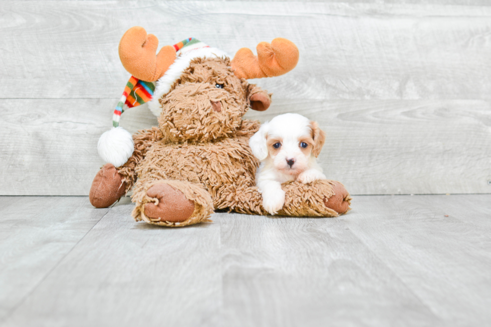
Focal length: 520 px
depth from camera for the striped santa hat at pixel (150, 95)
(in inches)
The camera is 36.5 in from the striped santa hat at pixel (150, 95).
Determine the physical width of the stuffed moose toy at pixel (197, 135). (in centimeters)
41.9 cm
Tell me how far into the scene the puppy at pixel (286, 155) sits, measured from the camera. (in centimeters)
Somewhere near 83.9 cm.
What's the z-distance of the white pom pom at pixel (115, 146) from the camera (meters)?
Roughly 0.898 m from the viewpoint.
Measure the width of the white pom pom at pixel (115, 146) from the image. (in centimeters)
I'd estimate 6.5 cm.
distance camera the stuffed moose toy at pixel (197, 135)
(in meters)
0.878 m from the camera.
